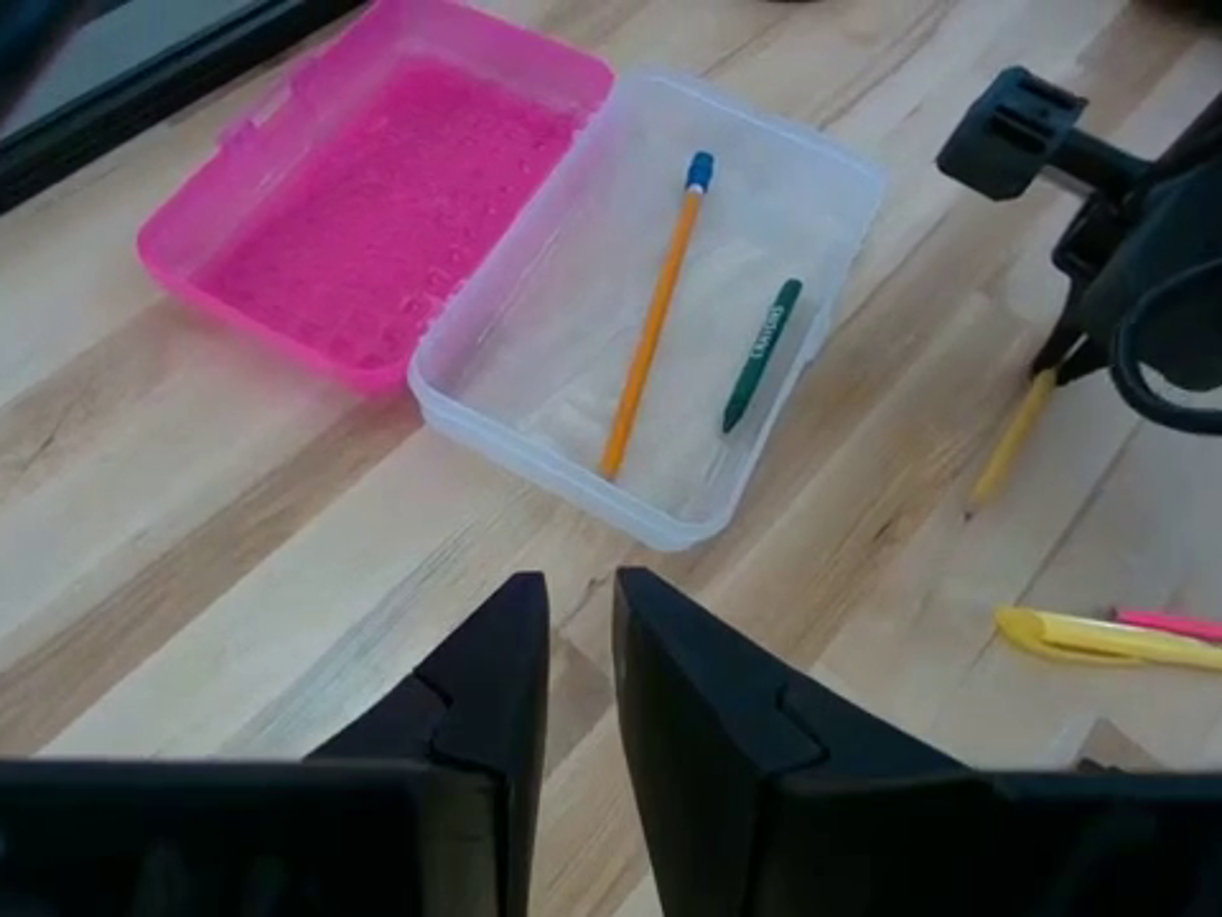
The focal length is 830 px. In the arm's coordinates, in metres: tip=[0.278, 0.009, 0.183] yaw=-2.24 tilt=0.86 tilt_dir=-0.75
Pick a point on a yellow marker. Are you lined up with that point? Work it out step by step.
Yellow marker: at (1067, 638)
Going straight down, the gripper lands at: (492, 800)
Error right in the picture ≈ 0.213 m
Error up in the picture ≈ 0.055 m
Picture right, in the arm's axes = (cos(yaw), sin(yaw)) = (cos(-2.24), sin(-2.24)) = (-0.620, -0.784)
Picture up, in the arm's axes = (-sin(yaw), cos(yaw)) = (0.784, -0.620)
Move = error right × picture right + error up × picture up = 0.213 × (-0.620, -0.784) + 0.055 × (0.784, -0.620) = (-0.089, -0.201) m
Target = tip + move = (0.278, 0.009) + (-0.089, -0.201) = (0.189, -0.192) m
Distance to move = √((-0.089)² + (-0.201)²) = 0.220 m
Lined up (within 0.02 m)? 0.220 ≥ 0.02, so no
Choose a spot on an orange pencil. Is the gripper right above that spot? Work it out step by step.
Orange pencil: at (698, 177)
Going straight down, the gripper lands at: (492, 800)
Error right in the picture ≈ 0.098 m
Error up in the picture ≈ 0.281 m
Picture right, in the arm's axes = (cos(yaw), sin(yaw)) = (cos(-2.24), sin(-2.24)) = (-0.620, -0.784)
Picture up, in the arm's axes = (-sin(yaw), cos(yaw)) = (0.784, -0.620)
Move = error right × picture right + error up × picture up = 0.098 × (-0.620, -0.784) + 0.281 × (0.784, -0.620) = (0.160, -0.251) m
Target = tip + move = (0.278, 0.009) + (0.160, -0.251) = (0.438, -0.242) m
Distance to move = √(0.160² + (-0.251)²) = 0.298 m
Lined up (within 0.02 m)? 0.298 ≥ 0.02, so no
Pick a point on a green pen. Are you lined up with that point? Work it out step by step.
Green pen: at (785, 304)
Going straight down, the gripper lands at: (492, 800)
Error right in the picture ≈ 0.129 m
Error up in the picture ≈ 0.206 m
Picture right, in the arm's axes = (cos(yaw), sin(yaw)) = (cos(-2.24), sin(-2.24)) = (-0.620, -0.784)
Picture up, in the arm's axes = (-sin(yaw), cos(yaw)) = (0.784, -0.620)
Move = error right × picture right + error up × picture up = 0.129 × (-0.620, -0.784) + 0.206 × (0.784, -0.620) = (0.082, -0.229) m
Target = tip + move = (0.278, 0.009) + (0.082, -0.229) = (0.360, -0.220) m
Distance to move = √(0.082² + (-0.229)²) = 0.243 m
Lined up (within 0.02 m)? 0.243 ≥ 0.02, so no
